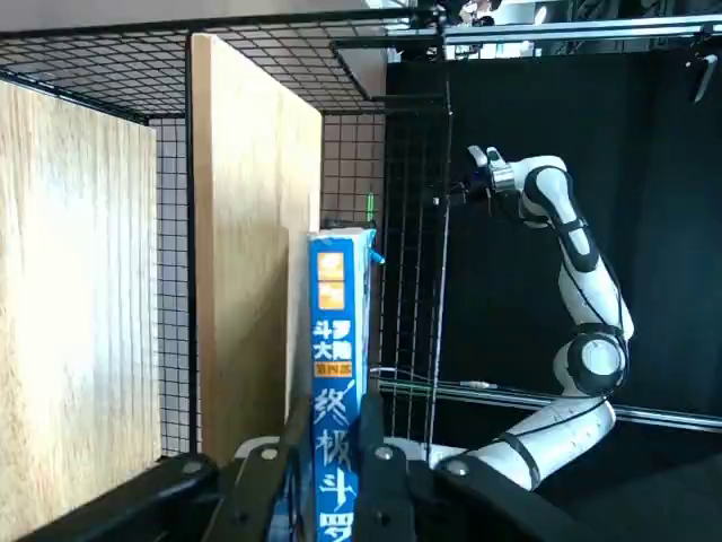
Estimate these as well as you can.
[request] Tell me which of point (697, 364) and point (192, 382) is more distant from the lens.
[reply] point (697, 364)
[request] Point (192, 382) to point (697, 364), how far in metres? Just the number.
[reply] 1.603
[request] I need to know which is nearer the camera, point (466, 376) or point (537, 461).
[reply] point (537, 461)
